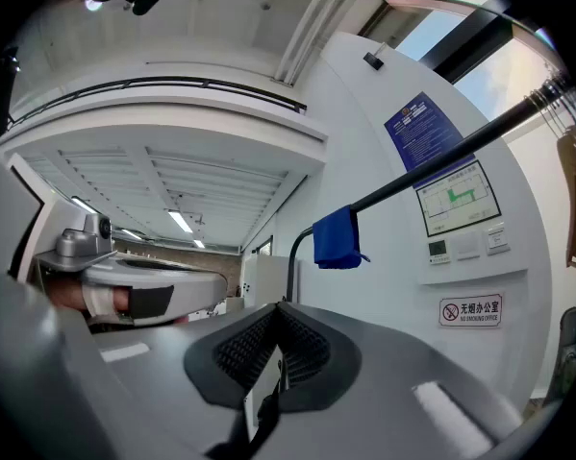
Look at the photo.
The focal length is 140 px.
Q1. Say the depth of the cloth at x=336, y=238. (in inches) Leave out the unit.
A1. 13.6

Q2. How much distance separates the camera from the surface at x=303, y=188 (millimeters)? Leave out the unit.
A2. 1591

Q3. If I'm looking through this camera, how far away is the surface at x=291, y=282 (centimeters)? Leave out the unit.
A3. 56.8

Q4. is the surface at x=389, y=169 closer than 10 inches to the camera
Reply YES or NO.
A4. NO

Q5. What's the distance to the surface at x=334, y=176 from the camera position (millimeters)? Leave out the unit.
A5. 1110

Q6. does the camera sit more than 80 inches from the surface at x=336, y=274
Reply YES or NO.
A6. NO

